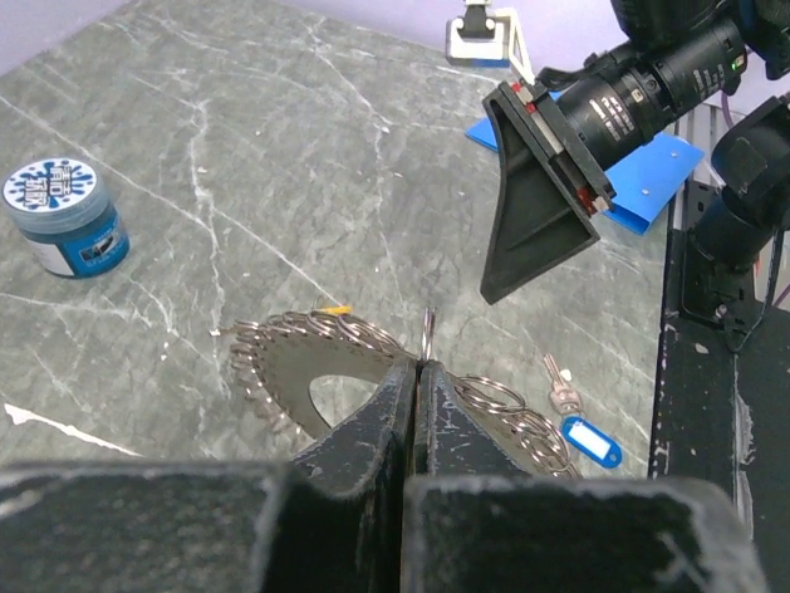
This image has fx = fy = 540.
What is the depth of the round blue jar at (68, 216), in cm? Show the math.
True size ≈ 6.3 cm
Opposite edges: (29, 241), (107, 192)
Size in pixels = √((107 - 29)² + (241 - 192)²) = 92 px
Distance from the camera = focal length · true size / size in pixels = 540 · 6.3 / 92 = 37.0 cm
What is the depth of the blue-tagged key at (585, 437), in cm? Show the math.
True size ≈ 5.0 cm
Opposite edges: (563, 421), (620, 462)
Size in pixels = √((620 - 563)² + (462 - 421)²) = 70 px
Distance from the camera = focal length · true size / size in pixels = 540 · 5.0 / 70 = 38.6 cm
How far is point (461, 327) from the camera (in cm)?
44.8
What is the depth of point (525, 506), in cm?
3.2
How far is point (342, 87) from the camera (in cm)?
63.3
